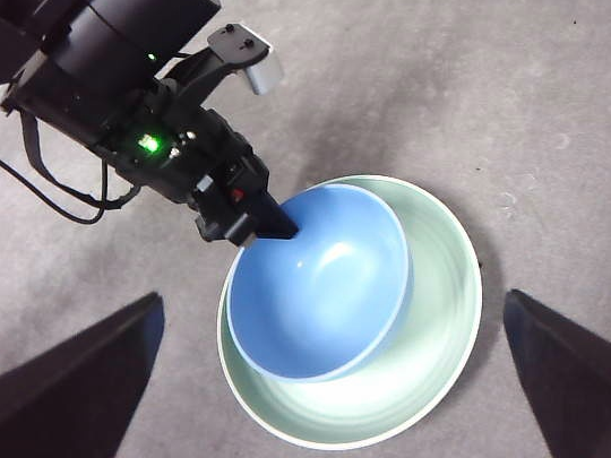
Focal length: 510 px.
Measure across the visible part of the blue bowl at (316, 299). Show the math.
True size ≈ 13.3 cm
Edges: (251, 365), (393, 212)
Size in pixels = sqrt((393 - 251)^2 + (365 - 212)^2) = 209 px
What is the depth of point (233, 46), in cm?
29.7
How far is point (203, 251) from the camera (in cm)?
46.2
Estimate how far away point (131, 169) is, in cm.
29.6
